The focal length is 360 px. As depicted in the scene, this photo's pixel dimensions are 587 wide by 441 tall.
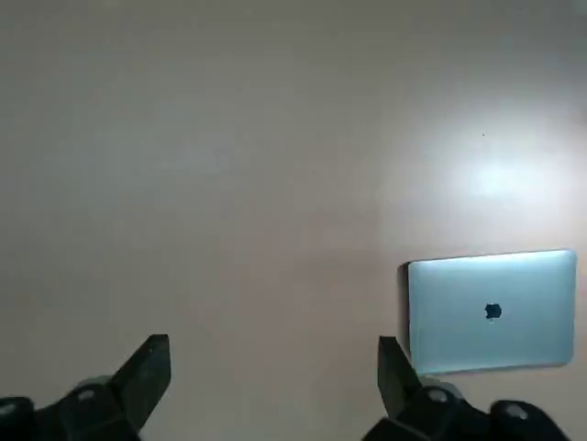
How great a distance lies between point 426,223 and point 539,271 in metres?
0.220

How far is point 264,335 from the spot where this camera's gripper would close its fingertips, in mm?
501

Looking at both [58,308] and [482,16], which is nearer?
[482,16]

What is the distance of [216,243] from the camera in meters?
0.613

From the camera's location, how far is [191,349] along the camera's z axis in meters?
0.633

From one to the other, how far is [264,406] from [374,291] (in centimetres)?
29.2

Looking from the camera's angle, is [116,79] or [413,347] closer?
[116,79]

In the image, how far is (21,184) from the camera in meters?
0.593

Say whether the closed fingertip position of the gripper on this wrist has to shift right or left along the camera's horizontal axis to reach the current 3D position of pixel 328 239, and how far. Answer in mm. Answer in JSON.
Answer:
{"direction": "right", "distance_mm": 66}

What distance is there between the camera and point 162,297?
621 mm

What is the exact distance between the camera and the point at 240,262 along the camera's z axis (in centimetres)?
61.7

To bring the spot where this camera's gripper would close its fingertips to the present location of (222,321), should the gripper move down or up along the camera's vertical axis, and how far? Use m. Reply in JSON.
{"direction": "down", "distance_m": 0.118}

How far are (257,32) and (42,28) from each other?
34.4 cm

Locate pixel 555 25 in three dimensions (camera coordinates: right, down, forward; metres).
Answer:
(0.430, -0.330, 0.585)

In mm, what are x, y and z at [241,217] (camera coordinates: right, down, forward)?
(-91, -14, 609)

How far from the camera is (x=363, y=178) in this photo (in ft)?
1.993

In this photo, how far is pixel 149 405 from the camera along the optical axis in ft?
0.394

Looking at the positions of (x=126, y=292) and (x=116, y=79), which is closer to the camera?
(x=116, y=79)

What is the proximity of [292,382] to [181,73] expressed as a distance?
0.567m

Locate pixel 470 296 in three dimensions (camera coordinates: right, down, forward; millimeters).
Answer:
(310, 125, 624)

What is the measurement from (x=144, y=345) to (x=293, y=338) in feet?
1.712

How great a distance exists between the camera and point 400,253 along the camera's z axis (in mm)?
624

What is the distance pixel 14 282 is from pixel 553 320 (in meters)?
0.953

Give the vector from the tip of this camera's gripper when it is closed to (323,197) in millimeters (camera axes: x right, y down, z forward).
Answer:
(56, -99, 453)

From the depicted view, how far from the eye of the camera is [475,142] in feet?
1.983
